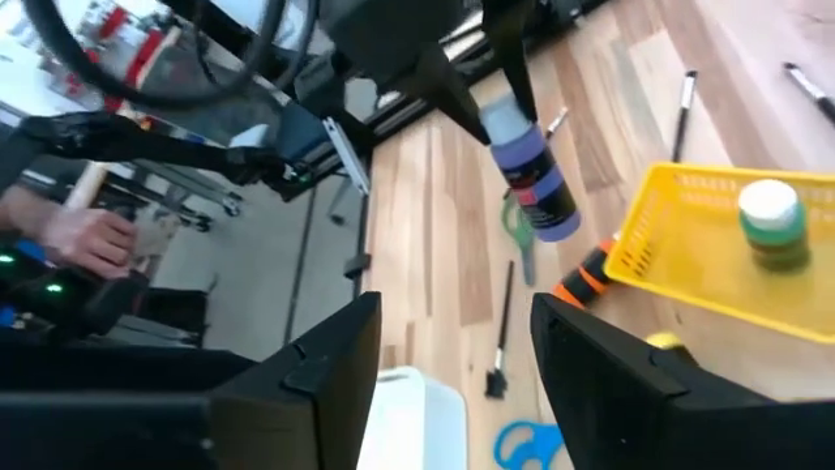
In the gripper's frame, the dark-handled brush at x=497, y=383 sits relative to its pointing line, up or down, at 24.3 cm down.
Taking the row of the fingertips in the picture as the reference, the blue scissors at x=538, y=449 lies below it.
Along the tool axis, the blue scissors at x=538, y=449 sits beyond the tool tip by 19.8 cm.
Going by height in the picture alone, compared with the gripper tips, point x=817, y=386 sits lower.
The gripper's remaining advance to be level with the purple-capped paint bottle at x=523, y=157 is 15.7 cm.
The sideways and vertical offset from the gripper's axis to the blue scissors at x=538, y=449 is 10.0 cm right and 26.4 cm down.
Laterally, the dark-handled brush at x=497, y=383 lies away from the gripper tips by 7.3 cm right.
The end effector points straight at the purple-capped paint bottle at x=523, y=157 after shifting 5.2 cm right and 1.1 cm up.
